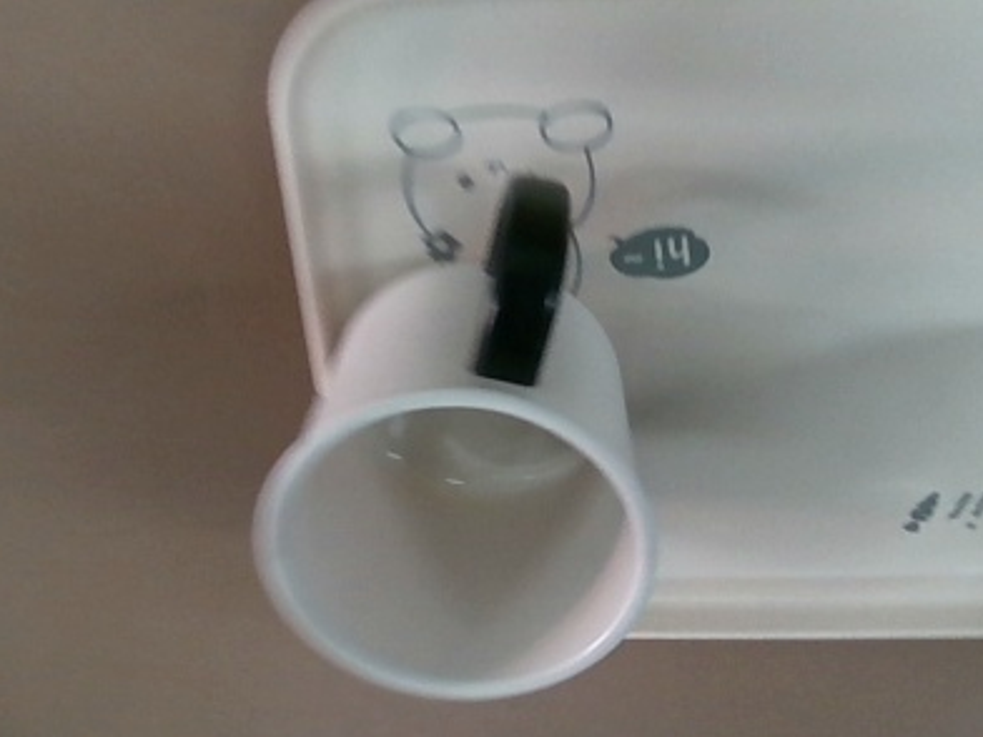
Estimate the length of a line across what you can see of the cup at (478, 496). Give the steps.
Actual size: about 12.5 cm
Edge pixels: (384, 685), (576, 301)
Size in pixels = sqrt((576 - 384)^2 + (685 - 301)^2) = 429 px
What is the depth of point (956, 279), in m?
0.28
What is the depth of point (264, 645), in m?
0.38
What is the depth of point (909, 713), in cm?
37.3
